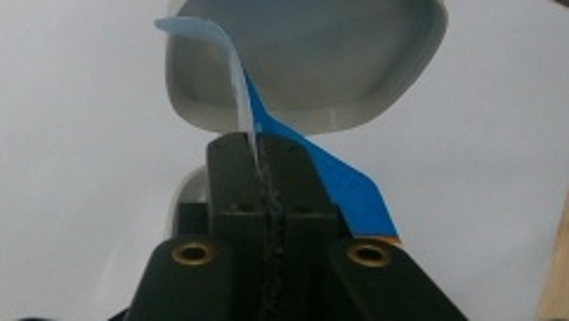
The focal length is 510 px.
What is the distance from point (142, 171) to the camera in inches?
10.92

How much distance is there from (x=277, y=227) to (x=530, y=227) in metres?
0.272

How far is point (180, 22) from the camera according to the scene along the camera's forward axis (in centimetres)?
11.8

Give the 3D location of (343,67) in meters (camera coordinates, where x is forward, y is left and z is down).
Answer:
(0.163, -0.017, -0.028)

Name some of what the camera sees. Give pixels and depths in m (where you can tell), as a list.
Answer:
- blue-and-white film strip [237, 83]
- blue seal film [258, 112]
- white tub [308, 31]: 0.145 m

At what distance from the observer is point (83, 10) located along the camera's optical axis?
0.308 metres

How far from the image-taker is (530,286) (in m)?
0.305

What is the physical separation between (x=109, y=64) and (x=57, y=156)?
2.57 inches

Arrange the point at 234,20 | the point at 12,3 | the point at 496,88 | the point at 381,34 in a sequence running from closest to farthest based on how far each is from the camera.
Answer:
1. the point at 234,20
2. the point at 381,34
3. the point at 12,3
4. the point at 496,88

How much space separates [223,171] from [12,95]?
228 mm

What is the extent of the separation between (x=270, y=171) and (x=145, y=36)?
0.768ft

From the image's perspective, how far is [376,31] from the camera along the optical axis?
0.490 feet

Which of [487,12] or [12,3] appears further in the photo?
[487,12]

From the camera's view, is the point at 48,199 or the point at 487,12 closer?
the point at 48,199

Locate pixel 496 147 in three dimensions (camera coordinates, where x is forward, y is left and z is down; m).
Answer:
(0.335, -0.129, -0.007)

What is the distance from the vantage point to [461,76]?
35.0 centimetres

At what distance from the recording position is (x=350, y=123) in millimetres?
184

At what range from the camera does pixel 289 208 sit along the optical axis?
9.0 cm
